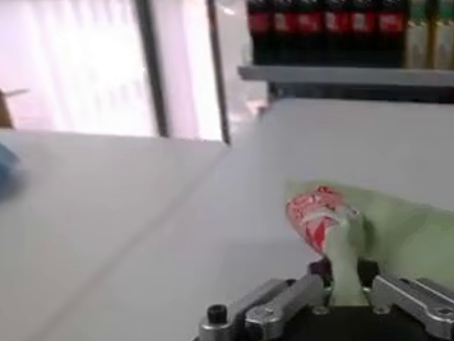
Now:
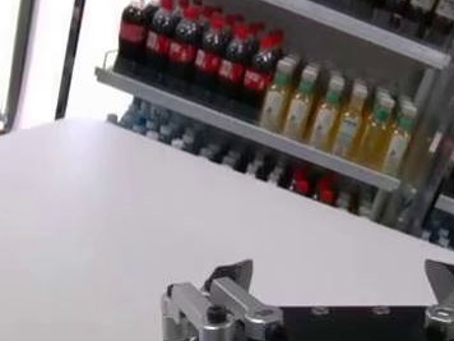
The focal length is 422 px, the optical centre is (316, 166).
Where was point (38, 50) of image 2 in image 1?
[169, 77]
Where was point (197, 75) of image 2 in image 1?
[330, 40]
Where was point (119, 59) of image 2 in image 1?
[255, 51]
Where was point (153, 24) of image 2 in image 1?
[276, 6]
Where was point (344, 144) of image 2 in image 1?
out of view
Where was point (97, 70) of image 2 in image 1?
[239, 69]
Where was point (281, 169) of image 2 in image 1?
hidden
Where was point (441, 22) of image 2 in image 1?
out of view
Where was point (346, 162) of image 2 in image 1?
out of view
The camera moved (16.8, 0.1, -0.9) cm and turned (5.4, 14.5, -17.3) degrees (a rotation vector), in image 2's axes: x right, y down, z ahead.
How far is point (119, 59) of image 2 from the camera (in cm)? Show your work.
In image 1: (255, 51)
Lens distortion: small
Without the rotation = (255, 51) rotated by (-5.4, -14.5, 17.3) degrees = (178, 57)
Disparity in x = 178 - 119 = 59 px
Pixels from centre = 178 - 316 = -138 px
Depth = (focal length * move right - pixels from centre * move ahead) / disparity = (422 * 16.8 - (-138) * (-0.9)) / 59 = (7089.6 - 124.2) / 59 = 6965.4 / 59 = 118.1 cm
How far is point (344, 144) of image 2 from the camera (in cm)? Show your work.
In image 1: out of view, so can't triangulate
Depth by eye ~ 118.0 cm
